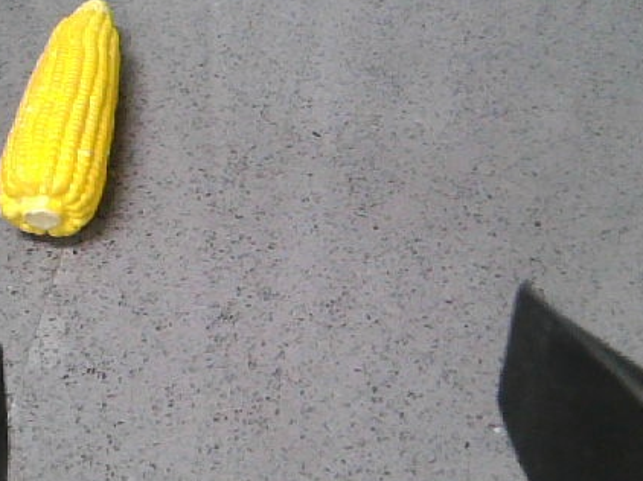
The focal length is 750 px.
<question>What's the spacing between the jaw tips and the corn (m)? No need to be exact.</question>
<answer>0.25</answer>
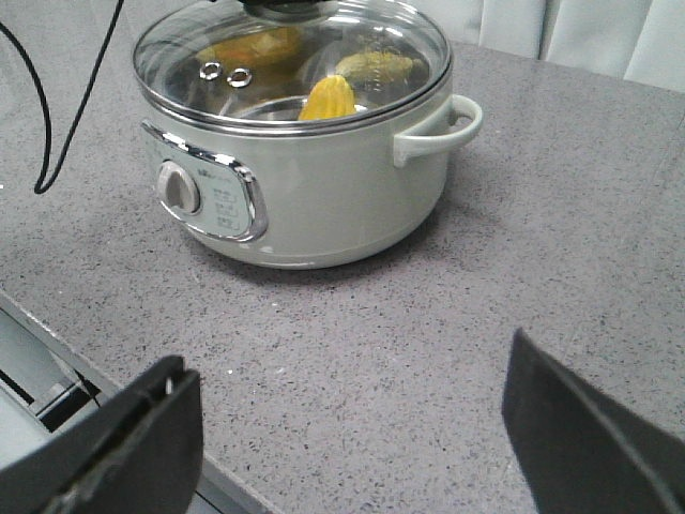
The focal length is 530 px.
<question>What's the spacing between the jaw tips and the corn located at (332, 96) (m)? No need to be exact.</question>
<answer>0.38</answer>
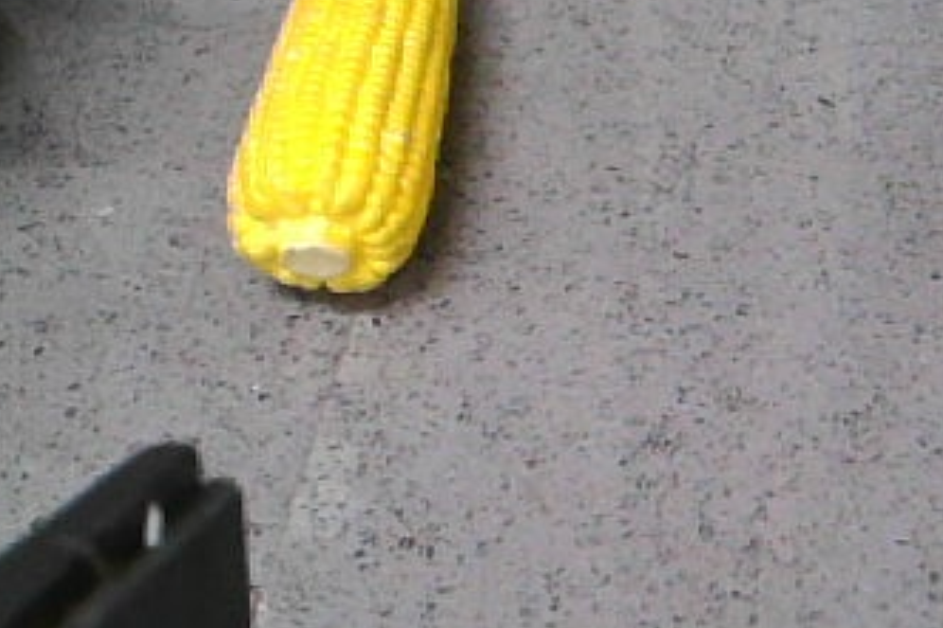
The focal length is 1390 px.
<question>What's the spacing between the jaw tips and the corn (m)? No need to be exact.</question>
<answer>0.25</answer>
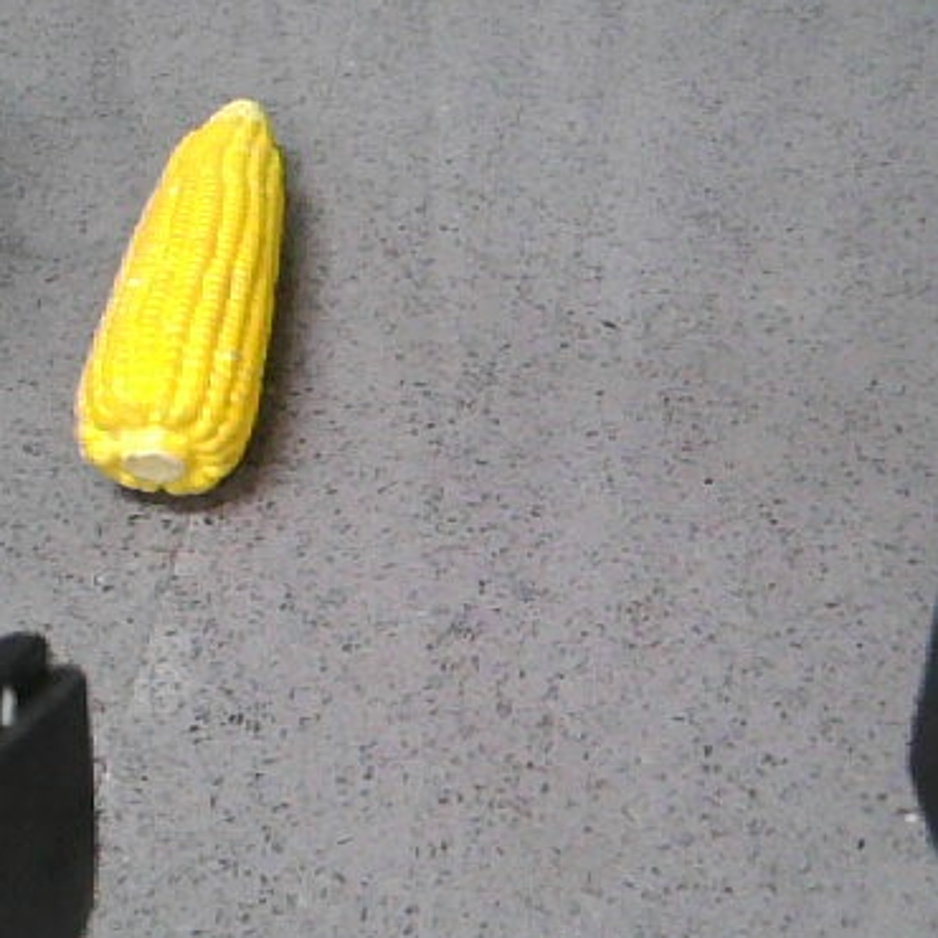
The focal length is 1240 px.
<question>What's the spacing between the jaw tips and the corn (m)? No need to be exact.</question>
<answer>0.26</answer>
